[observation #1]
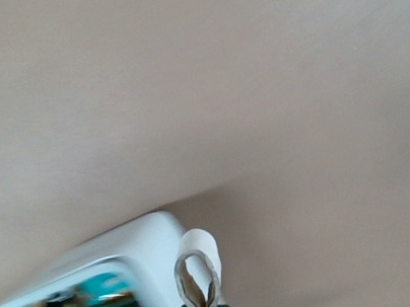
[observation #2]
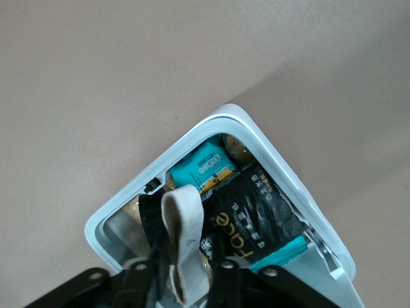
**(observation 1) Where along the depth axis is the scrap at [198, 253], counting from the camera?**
137 mm

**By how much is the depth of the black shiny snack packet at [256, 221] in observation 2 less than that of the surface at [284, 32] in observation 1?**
175 mm

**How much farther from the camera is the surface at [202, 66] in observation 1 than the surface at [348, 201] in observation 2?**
83 mm

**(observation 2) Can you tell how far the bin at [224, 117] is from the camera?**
144 mm

